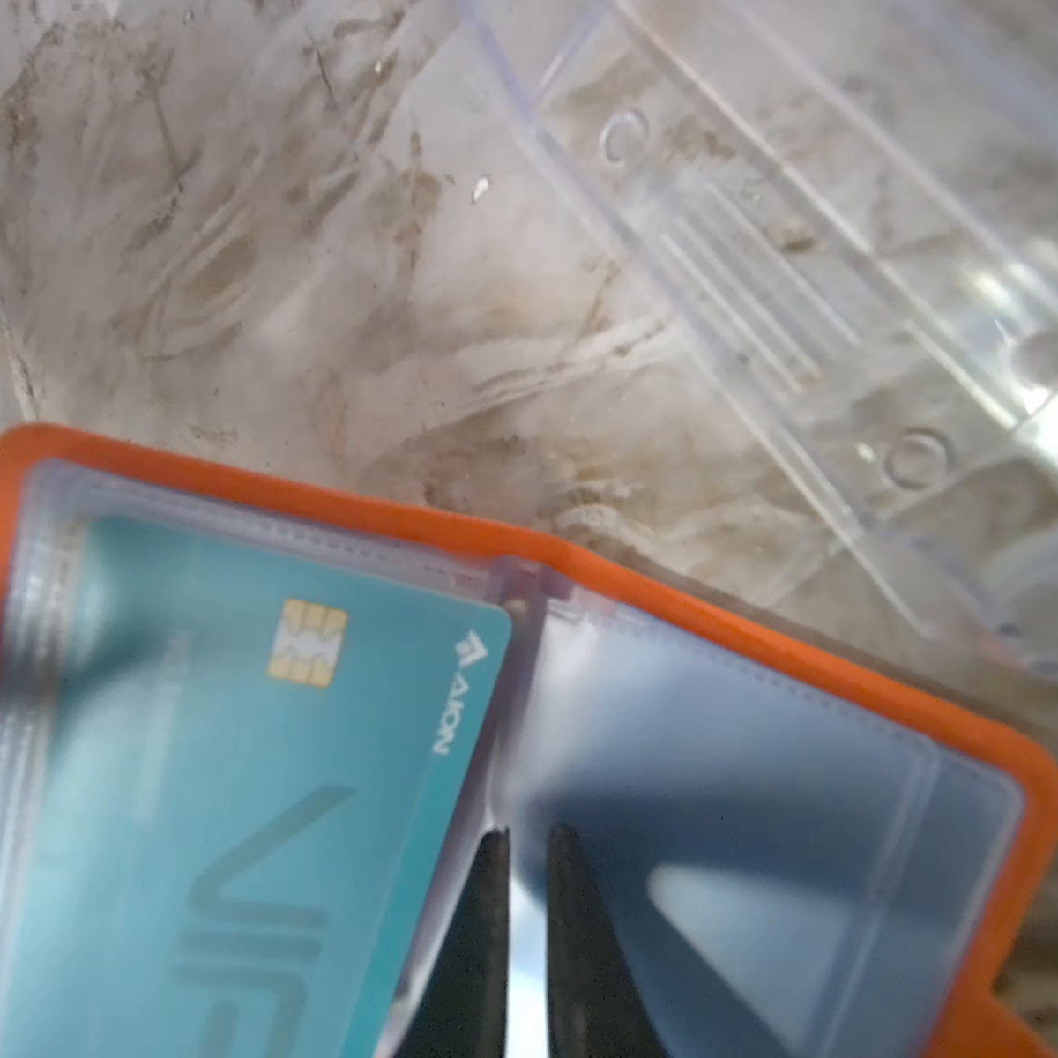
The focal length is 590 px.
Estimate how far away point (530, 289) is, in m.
0.102
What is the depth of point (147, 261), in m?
0.156
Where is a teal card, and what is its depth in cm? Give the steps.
Location: (269, 707)
Edges: (40, 778), (431, 873)
Apparent size = sqrt((431 - 40)^2 + (873 - 778)^2) = 402 px
Actual size: about 5.3 cm
Depth = focal length * actual size / apparent size = 590 * 5.3 / 402 = 7.8 cm
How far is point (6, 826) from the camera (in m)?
0.076
